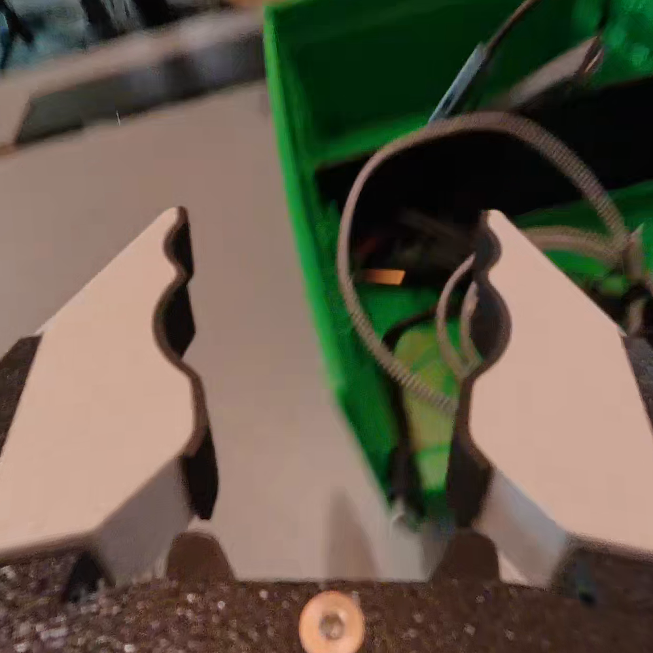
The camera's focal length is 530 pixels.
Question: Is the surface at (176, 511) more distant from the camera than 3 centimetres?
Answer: yes

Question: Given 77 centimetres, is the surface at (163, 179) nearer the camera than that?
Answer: yes

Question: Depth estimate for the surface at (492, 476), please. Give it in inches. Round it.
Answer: 3 inches

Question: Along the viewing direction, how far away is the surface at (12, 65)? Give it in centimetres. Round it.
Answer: 242 centimetres

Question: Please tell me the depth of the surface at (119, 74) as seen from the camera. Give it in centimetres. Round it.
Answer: 52 centimetres

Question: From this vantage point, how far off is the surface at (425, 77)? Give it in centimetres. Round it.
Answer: 35 centimetres

